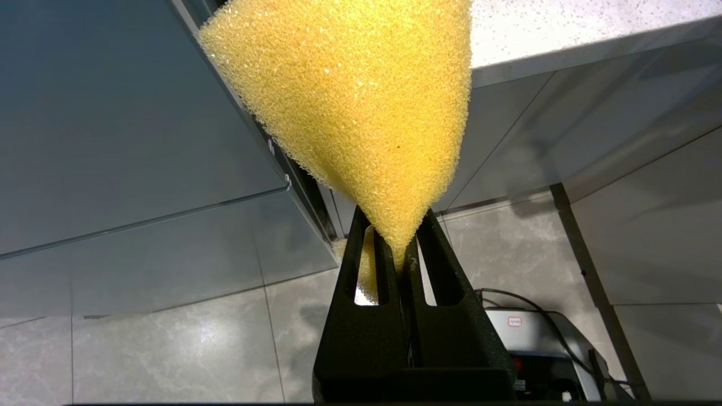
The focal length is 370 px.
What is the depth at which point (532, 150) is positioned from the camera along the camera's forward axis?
66.5cm

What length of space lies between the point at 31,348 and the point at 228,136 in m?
1.262

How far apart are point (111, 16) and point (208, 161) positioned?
6.11 inches

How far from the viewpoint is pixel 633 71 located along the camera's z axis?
448 millimetres

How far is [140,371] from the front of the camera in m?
1.036

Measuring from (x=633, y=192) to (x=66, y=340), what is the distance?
1.572 metres

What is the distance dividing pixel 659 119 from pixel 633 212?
0.281 metres

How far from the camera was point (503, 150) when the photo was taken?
0.635 meters

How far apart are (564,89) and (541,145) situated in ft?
0.647

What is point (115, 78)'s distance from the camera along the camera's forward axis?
0.201 metres

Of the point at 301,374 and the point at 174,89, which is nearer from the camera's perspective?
the point at 174,89

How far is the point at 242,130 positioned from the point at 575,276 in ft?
3.597

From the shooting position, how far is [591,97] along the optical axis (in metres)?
0.496

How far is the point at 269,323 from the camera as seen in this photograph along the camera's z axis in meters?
1.075

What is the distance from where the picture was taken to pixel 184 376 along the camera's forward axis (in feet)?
3.381

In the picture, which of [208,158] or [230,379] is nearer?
[208,158]

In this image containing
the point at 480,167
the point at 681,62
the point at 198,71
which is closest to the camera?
the point at 198,71

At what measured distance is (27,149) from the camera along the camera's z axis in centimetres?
24.8

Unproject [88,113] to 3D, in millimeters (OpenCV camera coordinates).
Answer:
(-170, -59, 224)

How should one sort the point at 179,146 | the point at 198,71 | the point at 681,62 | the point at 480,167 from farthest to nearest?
the point at 480,167
the point at 681,62
the point at 179,146
the point at 198,71

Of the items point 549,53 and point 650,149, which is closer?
point 549,53

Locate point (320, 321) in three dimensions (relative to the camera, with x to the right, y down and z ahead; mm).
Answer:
(-123, 332, 1076)

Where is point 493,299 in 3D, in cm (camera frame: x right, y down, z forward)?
(37.8, 26.3, 104.8)
